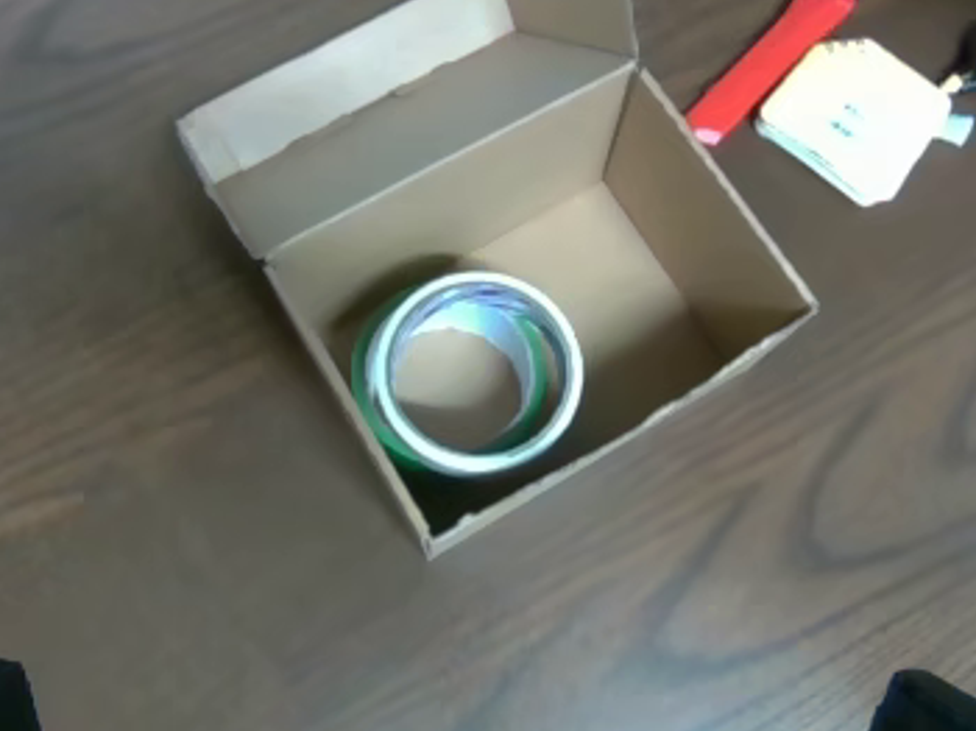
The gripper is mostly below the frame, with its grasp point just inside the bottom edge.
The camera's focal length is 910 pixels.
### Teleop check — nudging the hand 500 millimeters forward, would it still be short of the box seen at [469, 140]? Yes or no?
No.

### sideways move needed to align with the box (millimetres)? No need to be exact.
I'd say 11 millimeters to the right.

